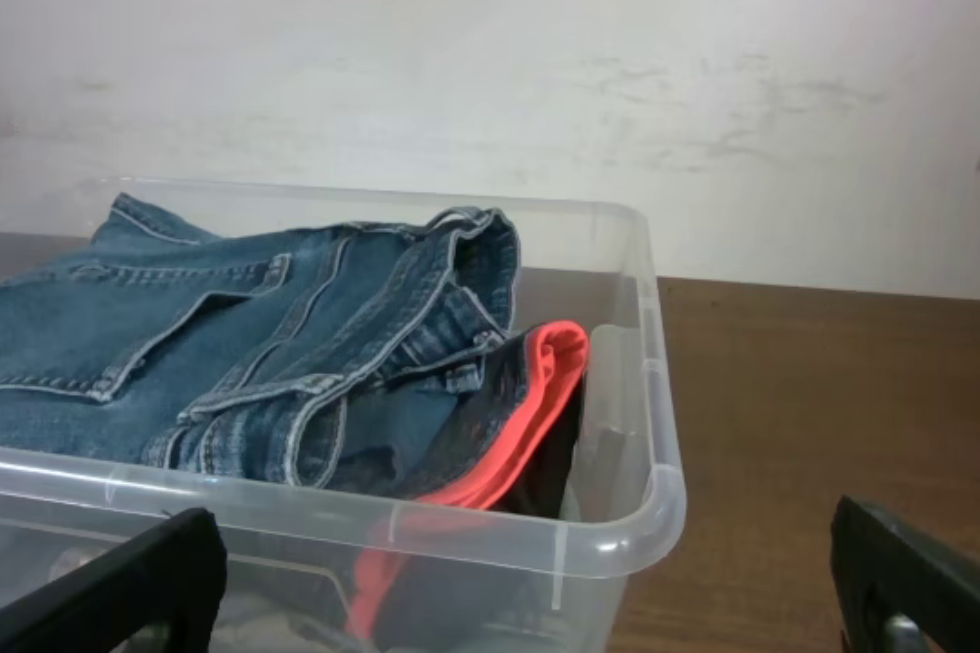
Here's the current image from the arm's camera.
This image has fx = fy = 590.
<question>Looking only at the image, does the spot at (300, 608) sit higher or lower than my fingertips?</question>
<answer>lower</answer>
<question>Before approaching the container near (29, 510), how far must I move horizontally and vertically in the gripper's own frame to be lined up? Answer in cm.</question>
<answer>left by 13.6 cm and down by 4.7 cm</answer>
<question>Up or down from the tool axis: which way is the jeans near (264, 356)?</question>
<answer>down</answer>
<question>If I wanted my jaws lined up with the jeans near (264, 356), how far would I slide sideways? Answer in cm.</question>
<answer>left by 10.5 cm</answer>
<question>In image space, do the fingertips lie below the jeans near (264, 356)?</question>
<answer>yes</answer>
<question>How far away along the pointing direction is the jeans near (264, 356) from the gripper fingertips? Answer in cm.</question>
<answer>15.5 cm</answer>
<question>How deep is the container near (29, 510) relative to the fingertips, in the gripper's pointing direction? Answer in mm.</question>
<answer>57 mm</answer>
